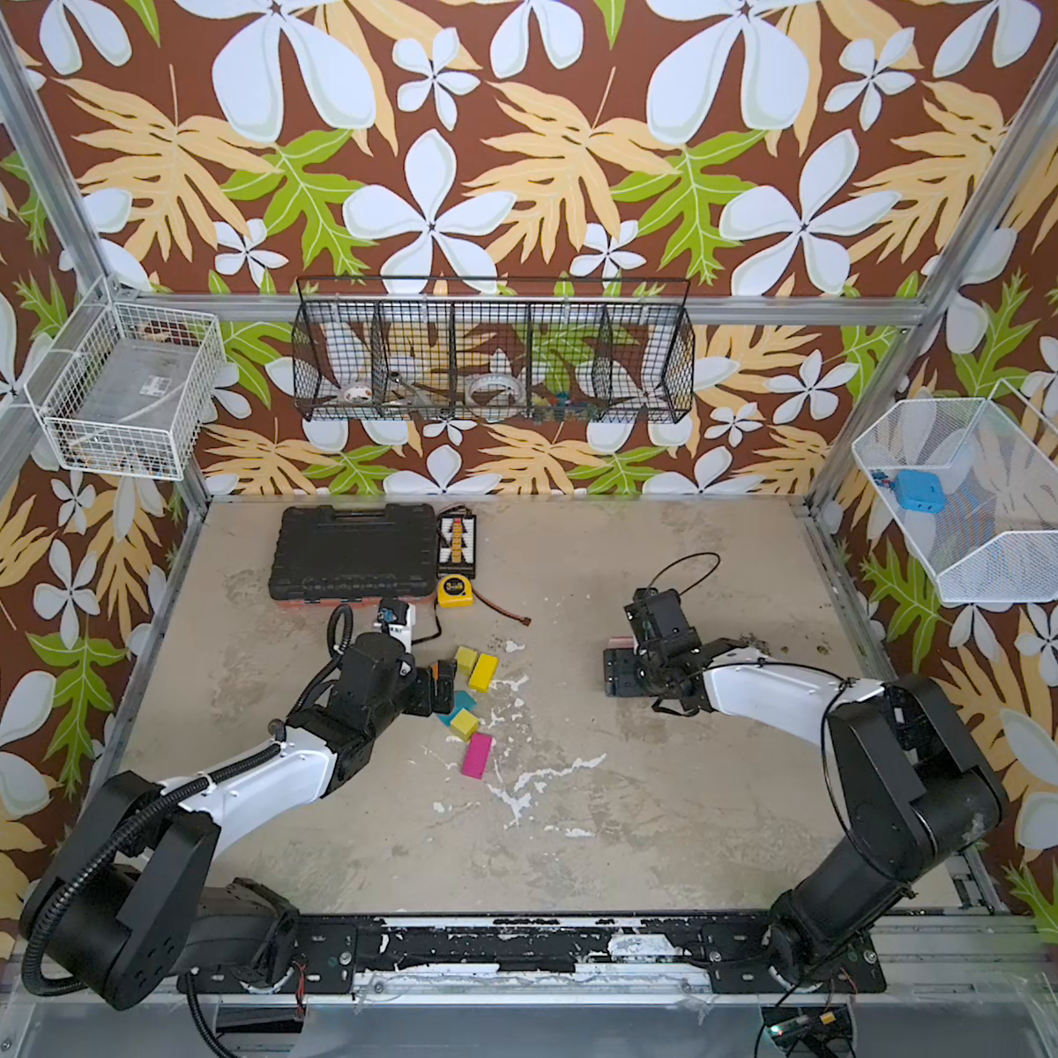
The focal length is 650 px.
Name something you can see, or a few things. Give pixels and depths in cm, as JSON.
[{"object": "yellow wood block", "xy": [480, 681], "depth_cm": 97.6}, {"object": "black base rail", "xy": [713, 954], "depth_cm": 75.5}, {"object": "black wire basket", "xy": [408, 348], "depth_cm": 100.7}, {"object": "yellow tape measure", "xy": [454, 590], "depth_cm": 106.8}, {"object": "blue object in basket", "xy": [917, 491], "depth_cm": 87.5}, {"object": "black and red tool case", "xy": [324, 555], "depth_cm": 109.7}]
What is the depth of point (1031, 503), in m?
0.777
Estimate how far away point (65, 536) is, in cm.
86.2
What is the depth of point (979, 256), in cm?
87.0
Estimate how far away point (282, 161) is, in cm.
80.9
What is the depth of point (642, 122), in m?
0.774
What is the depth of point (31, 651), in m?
0.798
